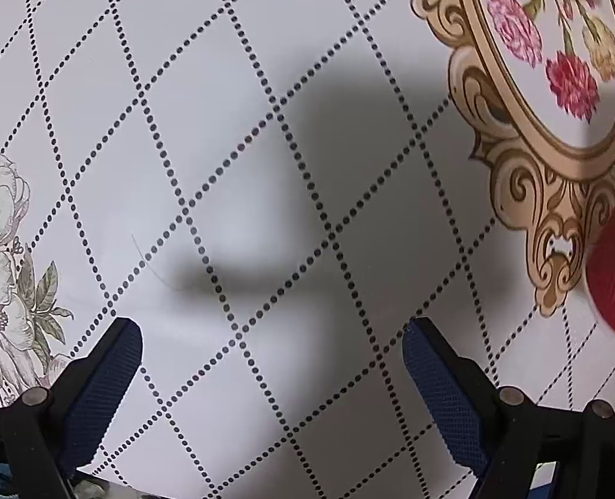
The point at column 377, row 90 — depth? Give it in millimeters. 159 mm
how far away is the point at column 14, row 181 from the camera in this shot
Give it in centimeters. 15.4 cm
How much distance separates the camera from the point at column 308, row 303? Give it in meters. 0.169 m
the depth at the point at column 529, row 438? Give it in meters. 0.057 m
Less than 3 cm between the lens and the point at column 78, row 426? nope
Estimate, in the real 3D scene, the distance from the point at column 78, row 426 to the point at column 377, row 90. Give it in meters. 0.174 m
